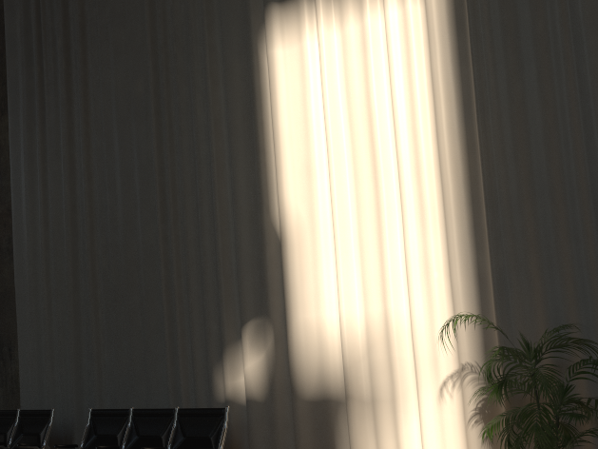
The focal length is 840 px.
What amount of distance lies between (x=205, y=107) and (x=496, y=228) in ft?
10.9

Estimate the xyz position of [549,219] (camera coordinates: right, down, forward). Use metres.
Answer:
(1.80, -0.03, 6.19)

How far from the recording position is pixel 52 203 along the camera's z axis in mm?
9617

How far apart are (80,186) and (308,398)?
3866 millimetres

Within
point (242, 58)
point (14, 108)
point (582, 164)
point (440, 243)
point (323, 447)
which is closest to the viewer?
point (582, 164)

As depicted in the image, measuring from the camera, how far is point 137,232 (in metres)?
8.80

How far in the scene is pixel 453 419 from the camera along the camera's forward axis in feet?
21.4

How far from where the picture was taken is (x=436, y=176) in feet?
22.3

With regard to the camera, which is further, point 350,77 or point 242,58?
point 242,58

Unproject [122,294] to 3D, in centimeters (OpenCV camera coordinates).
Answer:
(-191, 75, 887)

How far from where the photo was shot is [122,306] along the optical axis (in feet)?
29.1

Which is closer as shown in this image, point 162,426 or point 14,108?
point 162,426

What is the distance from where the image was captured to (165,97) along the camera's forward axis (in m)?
8.60

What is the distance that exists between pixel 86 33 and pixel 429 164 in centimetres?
469

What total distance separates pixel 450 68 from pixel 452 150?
2.14 ft

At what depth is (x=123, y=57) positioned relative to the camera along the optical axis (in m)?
9.08

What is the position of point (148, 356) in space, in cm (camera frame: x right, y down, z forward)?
(-156, 137, 853)

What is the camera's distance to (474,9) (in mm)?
6657

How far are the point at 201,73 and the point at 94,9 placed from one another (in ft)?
6.29

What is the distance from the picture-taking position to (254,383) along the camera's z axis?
25.1 ft

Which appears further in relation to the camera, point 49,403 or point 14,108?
point 14,108

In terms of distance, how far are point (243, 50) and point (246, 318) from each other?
2538 millimetres

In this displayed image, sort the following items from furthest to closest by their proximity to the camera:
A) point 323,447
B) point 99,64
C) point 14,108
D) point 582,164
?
point 14,108 → point 99,64 → point 323,447 → point 582,164
